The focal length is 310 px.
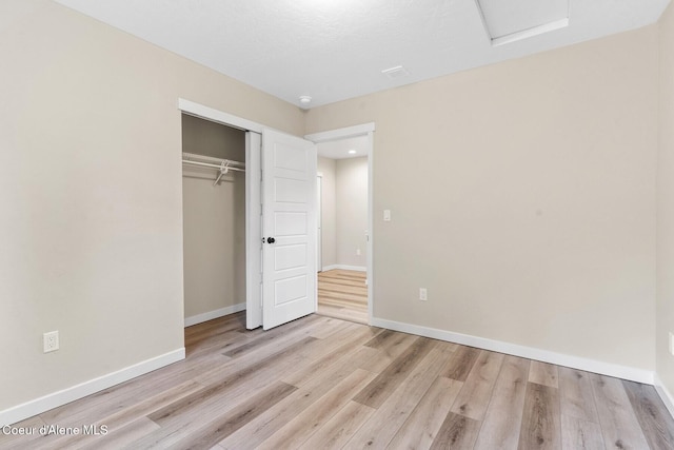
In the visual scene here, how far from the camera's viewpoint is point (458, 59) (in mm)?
2664

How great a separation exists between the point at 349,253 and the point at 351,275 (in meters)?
0.82

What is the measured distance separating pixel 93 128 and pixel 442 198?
2.84 meters

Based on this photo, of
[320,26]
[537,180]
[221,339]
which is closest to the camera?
[320,26]

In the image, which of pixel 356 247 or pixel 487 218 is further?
pixel 356 247

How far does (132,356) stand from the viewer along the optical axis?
2.32m

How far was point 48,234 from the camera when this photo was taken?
1.92m

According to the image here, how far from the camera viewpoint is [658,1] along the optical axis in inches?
76.7

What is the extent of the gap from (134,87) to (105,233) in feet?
3.56

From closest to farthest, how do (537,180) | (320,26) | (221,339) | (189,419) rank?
(189,419) → (320,26) → (537,180) → (221,339)

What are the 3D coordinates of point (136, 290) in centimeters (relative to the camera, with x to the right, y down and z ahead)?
(-150, 49, 234)

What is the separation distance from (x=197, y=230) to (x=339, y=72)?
230cm

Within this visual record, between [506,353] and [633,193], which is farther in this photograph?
[506,353]

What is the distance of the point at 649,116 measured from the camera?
7.23 ft

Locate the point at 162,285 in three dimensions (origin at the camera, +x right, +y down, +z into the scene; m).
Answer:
(-1.39, 0.48, 2.50)

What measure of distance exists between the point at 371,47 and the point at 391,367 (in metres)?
2.52

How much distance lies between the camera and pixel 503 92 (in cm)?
270

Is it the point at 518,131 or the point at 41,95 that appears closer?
the point at 41,95

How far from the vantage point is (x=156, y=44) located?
7.95 feet

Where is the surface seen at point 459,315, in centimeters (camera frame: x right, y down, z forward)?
(115, 85, 295)

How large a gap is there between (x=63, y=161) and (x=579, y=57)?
3.72 m

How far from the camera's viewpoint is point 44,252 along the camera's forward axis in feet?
6.25

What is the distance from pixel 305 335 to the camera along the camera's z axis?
10.4ft
